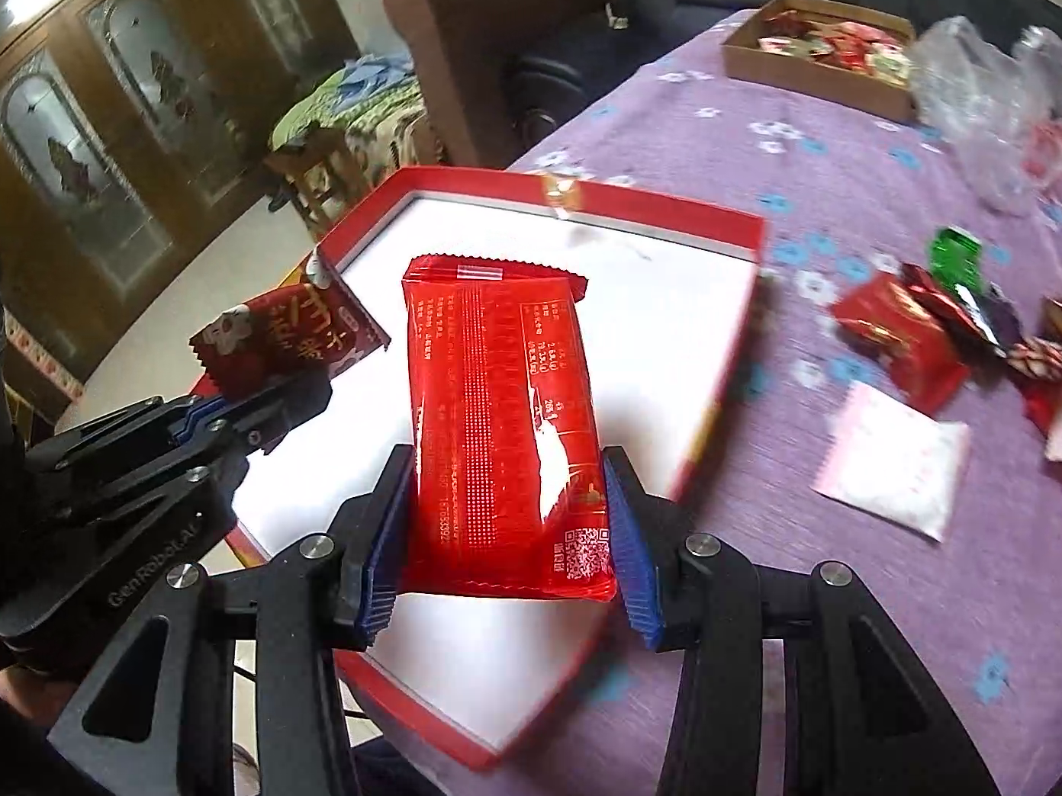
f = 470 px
If a zoomed-in crop is centered on the white sachet @ [891, 467] and I want it on the small packet @ [288, 337] instead, which way do I slide the crop, left or right?
A) left B) right
=> A
If the wrist rolled 180 degrees so the camera is upside down, would the small packet @ [288, 337] show up to the right or left of the white sachet @ [891, 467]?
A) left B) right
=> B
